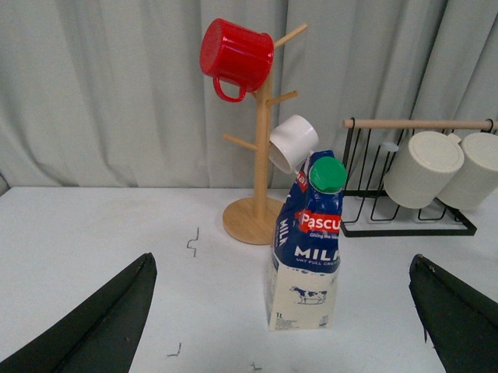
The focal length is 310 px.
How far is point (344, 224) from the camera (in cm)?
52.9
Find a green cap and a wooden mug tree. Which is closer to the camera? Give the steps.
Green cap: pixel (327, 172), depth ≈ 26.5 cm
Wooden mug tree: pixel (250, 217), depth ≈ 52.6 cm
Comparison: 26.5 < 52.6
Closer to the camera: green cap
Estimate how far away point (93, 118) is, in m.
0.527
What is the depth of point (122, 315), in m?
0.079
